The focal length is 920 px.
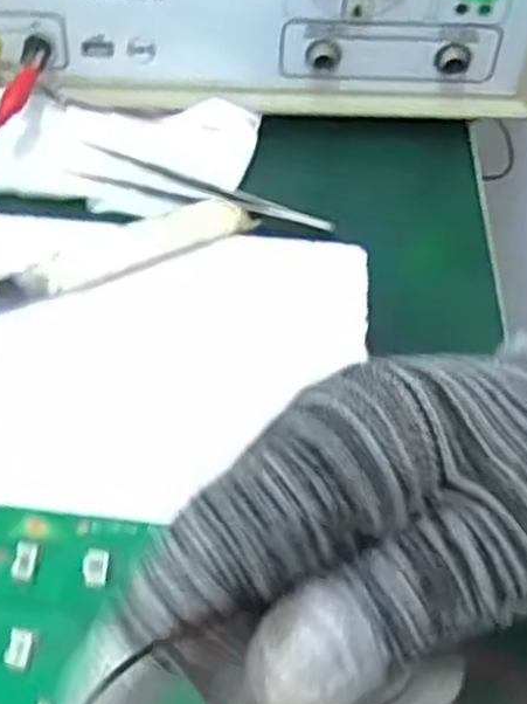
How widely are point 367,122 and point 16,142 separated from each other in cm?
16.6

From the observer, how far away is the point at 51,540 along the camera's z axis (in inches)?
11.37

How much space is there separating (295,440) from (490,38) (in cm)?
28.9

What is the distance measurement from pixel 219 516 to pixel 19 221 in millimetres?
232

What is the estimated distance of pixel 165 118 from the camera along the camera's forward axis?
43.1cm

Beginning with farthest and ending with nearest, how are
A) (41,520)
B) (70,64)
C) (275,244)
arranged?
1. (70,64)
2. (275,244)
3. (41,520)

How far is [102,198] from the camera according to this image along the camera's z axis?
40.4 centimetres

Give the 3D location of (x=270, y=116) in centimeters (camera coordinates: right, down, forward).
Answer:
(0.3, -11.3, 43.3)

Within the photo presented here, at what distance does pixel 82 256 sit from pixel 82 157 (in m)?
0.067

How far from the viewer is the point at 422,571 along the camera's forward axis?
0.611 feet

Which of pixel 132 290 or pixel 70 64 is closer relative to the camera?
pixel 132 290

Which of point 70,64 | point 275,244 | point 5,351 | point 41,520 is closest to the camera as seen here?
point 41,520

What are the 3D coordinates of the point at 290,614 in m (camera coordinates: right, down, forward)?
(0.005, 0.050, 0.181)

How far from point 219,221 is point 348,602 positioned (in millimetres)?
222

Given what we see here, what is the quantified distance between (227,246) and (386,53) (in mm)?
125

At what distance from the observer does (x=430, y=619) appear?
18.4 centimetres

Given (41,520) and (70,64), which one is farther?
(70,64)

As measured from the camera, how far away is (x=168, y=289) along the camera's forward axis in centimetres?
36.4

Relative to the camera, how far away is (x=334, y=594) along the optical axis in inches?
7.24

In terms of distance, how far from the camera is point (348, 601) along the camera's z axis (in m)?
0.183

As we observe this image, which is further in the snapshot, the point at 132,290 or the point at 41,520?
the point at 132,290

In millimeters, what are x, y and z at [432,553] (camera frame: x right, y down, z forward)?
(33, 39, 187)

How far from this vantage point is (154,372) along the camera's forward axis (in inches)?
13.69
